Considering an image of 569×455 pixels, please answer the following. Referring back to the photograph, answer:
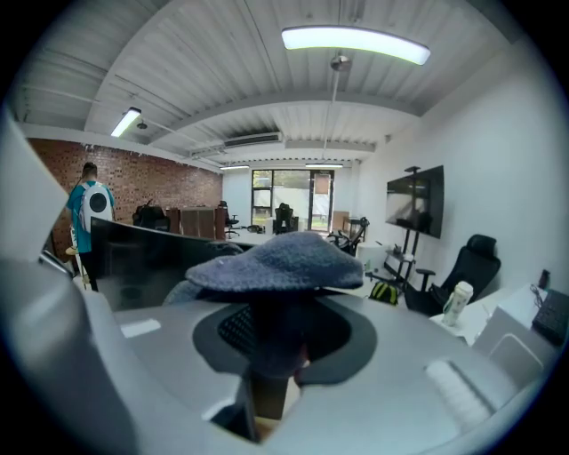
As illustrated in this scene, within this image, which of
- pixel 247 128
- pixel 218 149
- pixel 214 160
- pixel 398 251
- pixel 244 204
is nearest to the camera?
pixel 398 251

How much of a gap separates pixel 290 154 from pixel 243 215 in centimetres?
325.1

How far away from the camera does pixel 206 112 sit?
5.891ft

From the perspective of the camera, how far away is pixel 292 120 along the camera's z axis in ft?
7.63

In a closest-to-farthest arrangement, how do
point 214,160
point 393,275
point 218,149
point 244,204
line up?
point 393,275 < point 218,149 < point 214,160 < point 244,204

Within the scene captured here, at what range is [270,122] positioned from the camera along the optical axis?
2409mm

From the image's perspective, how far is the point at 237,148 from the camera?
3.01m

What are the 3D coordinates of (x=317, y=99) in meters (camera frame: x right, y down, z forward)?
(0.435, -1.718, 1.465)

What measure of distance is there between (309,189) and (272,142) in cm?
282.5

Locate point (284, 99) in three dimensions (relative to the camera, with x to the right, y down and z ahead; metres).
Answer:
(-0.039, -1.807, 1.551)

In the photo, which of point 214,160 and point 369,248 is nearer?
point 369,248

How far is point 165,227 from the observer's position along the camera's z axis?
4.831ft

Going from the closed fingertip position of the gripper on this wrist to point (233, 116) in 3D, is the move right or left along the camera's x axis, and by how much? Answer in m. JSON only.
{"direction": "left", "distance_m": 1.045}

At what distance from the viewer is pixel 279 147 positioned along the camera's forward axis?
2.98m

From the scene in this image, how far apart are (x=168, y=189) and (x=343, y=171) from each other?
584.5 centimetres

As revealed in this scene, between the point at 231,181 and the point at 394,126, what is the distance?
5.94 metres

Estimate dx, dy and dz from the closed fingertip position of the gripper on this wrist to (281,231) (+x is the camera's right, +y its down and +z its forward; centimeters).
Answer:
(-14.0, 19.6, 358.3)

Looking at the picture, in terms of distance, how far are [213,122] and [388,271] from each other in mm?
4650

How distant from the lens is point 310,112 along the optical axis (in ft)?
6.65

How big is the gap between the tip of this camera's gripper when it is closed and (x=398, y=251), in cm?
224.3

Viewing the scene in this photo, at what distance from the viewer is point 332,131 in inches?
104.54

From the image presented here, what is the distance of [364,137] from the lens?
264.4 cm

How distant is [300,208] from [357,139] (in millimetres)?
3221

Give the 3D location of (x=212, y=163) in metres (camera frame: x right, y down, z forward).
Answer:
(-2.920, -2.293, 4.615)

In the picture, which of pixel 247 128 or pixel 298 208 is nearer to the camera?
pixel 247 128

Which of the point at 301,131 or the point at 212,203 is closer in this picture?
the point at 301,131

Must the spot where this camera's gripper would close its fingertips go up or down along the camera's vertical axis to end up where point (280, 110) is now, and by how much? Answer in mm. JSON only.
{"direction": "up", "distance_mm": 2078}
